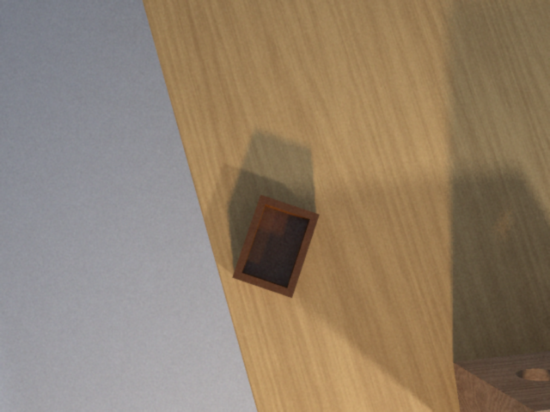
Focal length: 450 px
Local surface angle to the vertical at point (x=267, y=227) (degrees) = 90
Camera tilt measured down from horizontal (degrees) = 84
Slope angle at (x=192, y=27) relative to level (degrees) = 0
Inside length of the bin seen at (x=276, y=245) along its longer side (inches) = 3.1
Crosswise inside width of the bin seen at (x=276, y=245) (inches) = 2.0
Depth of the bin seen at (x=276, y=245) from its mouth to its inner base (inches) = 0.9
